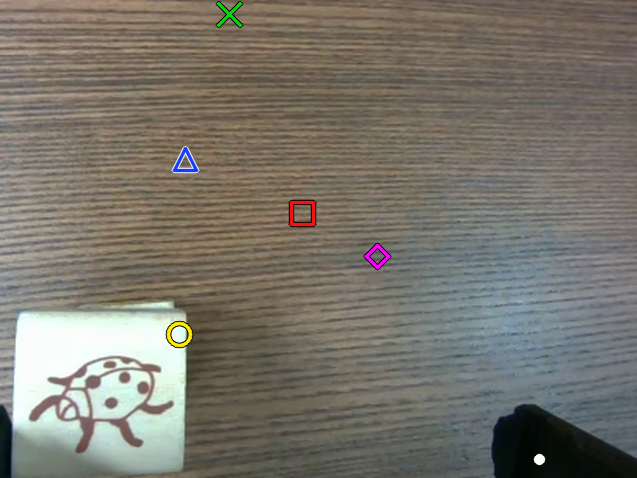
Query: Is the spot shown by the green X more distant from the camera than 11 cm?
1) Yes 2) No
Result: 1
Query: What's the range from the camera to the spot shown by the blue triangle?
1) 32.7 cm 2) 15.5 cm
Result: 2
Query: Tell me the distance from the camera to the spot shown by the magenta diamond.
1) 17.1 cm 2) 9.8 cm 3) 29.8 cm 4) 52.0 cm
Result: 1
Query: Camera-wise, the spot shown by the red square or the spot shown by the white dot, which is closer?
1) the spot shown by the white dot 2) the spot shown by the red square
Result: 1
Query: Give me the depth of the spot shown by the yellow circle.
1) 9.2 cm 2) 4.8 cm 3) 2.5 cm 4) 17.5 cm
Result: 1
